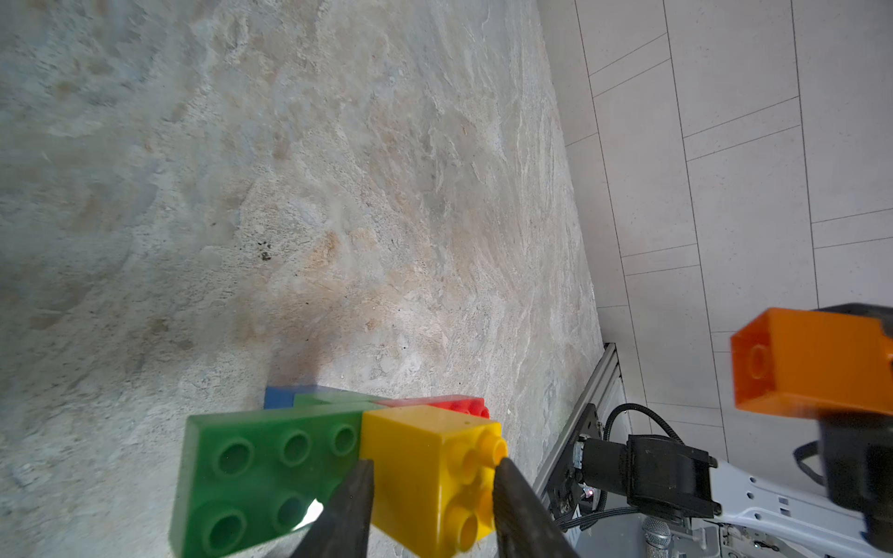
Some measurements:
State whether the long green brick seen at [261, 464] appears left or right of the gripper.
Confirmed: left.
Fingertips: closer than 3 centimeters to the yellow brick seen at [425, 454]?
Yes.
